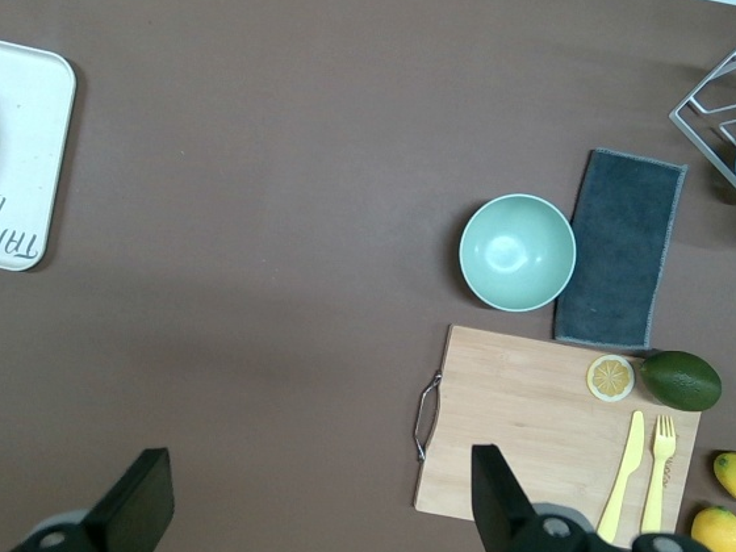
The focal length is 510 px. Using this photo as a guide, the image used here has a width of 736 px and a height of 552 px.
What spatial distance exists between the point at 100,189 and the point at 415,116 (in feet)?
1.29

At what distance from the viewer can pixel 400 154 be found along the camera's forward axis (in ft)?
2.02

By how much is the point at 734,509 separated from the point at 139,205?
2.751 feet

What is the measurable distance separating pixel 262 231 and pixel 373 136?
17.9 cm

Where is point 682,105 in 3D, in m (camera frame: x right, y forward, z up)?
(0.386, 0.624, 0.209)

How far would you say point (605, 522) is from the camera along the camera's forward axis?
0.64 m

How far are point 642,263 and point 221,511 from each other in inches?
23.99

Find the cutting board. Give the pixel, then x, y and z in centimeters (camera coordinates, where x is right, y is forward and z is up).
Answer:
(525, 439), at (19.4, 63.4, -20.2)

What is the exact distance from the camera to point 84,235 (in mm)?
608

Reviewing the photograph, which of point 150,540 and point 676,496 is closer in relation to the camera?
point 150,540

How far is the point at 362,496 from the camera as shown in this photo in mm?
640

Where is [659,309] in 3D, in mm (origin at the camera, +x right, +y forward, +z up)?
(364, 641, -42)

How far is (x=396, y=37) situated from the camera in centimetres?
60.8

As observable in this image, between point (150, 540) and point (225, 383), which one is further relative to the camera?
point (225, 383)

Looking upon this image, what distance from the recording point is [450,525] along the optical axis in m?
0.65

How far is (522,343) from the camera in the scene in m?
0.63

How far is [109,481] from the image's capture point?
62.8 centimetres
